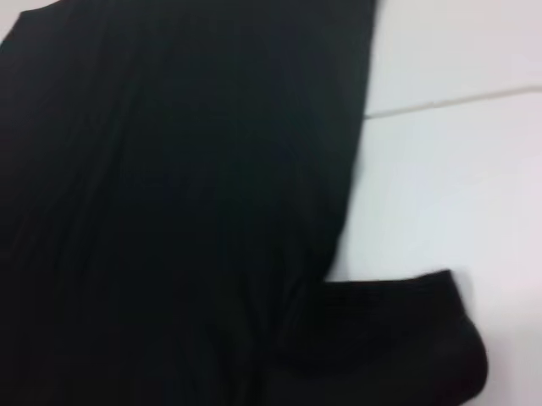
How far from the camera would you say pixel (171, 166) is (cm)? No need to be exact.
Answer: 41
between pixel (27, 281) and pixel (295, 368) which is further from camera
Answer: pixel (27, 281)
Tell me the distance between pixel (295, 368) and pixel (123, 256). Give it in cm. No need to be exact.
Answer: 16
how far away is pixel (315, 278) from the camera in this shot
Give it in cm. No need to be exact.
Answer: 29
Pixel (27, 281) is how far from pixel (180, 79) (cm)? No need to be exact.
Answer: 22
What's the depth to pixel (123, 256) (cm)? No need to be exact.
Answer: 36
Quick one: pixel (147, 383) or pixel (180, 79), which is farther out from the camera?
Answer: pixel (180, 79)
